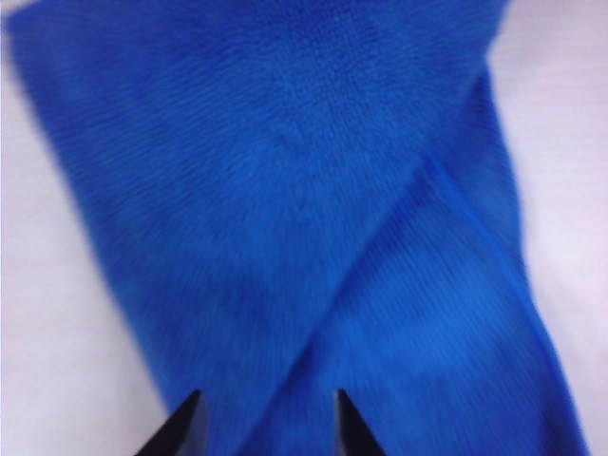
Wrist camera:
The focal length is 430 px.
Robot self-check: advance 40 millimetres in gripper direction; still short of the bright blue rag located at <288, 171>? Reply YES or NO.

YES

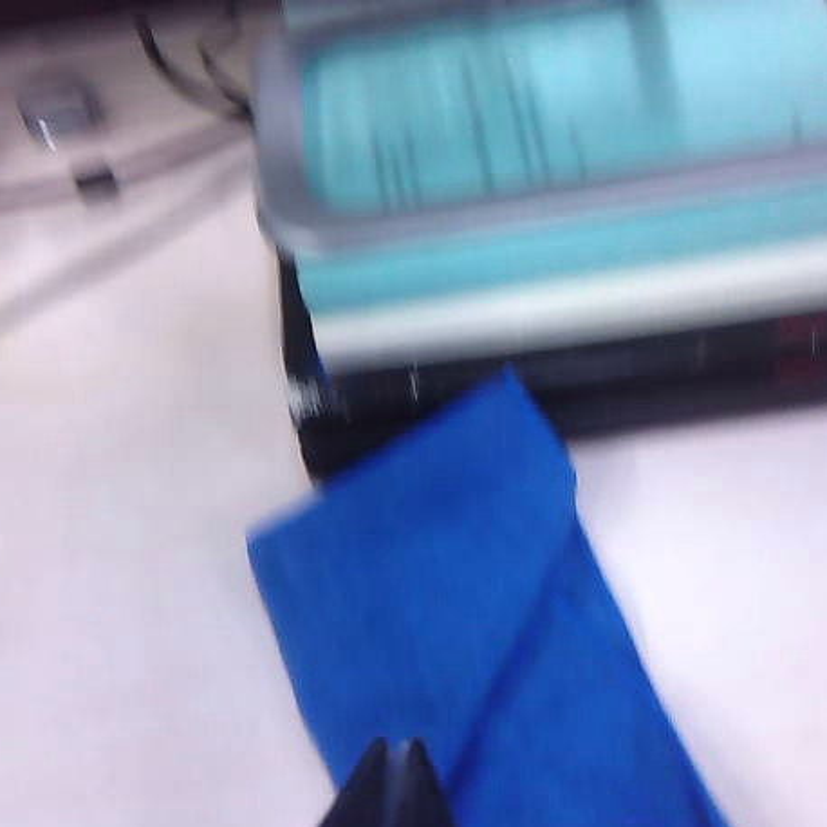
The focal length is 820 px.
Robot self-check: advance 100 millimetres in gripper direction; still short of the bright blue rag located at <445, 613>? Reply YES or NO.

YES

